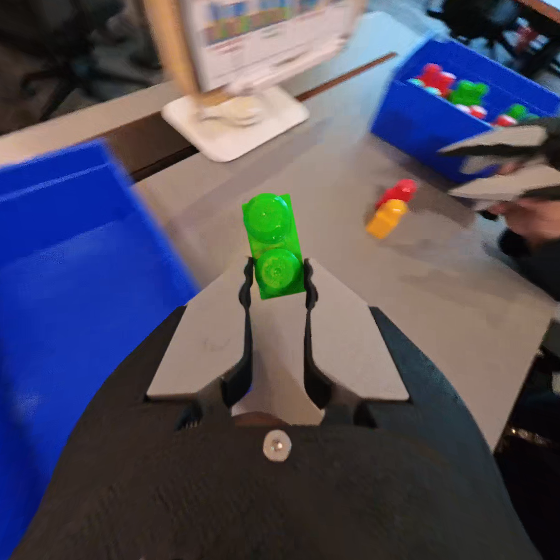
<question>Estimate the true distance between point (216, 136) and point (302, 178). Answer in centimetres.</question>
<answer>roughly 16.4 cm</answer>
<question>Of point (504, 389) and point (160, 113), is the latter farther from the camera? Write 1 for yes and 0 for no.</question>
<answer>1</answer>
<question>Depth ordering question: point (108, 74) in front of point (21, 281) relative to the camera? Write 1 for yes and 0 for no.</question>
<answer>0</answer>
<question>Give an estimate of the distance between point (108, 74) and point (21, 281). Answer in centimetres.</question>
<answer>roughly 170.4 cm</answer>
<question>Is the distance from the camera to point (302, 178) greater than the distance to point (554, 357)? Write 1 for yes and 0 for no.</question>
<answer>0</answer>
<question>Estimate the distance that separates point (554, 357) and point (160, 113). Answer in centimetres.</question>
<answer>roughly 93.9 cm</answer>
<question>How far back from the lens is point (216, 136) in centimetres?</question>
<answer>roughly 40.6 cm</answer>
